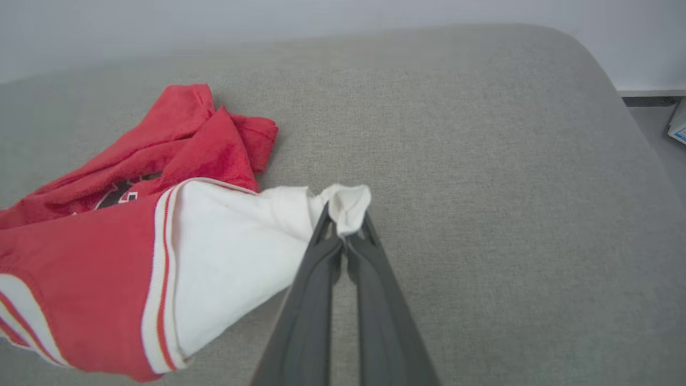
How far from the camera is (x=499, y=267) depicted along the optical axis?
0.202 meters

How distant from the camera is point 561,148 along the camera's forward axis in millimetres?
240

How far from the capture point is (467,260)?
205 mm

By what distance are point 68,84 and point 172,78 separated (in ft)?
0.640

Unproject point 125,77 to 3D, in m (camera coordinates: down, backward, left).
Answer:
(-0.162, -0.361, 0.310)

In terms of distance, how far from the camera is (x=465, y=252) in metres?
0.208

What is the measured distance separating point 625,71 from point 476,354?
753 mm

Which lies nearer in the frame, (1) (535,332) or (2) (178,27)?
(1) (535,332)

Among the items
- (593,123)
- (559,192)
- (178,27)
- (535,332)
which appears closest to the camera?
(535,332)

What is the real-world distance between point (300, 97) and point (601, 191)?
11.99 inches

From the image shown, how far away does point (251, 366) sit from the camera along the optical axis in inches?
7.55

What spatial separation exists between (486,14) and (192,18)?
0.544 m

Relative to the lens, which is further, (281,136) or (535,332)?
(281,136)

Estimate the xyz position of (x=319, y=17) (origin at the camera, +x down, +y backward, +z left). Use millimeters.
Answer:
(-320, -475, 40)

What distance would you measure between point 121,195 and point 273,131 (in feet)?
0.480

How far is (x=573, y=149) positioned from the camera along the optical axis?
9.43 inches

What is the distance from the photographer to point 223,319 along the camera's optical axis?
125 mm

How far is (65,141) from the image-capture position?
30.9 centimetres

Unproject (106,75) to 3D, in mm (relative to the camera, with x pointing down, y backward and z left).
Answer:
(-172, -373, 350)

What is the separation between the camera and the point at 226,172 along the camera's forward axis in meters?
0.222

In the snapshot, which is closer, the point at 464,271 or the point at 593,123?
the point at 464,271

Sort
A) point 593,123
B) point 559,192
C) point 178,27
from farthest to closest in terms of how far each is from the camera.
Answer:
point 178,27, point 593,123, point 559,192

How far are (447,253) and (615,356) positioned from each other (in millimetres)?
134
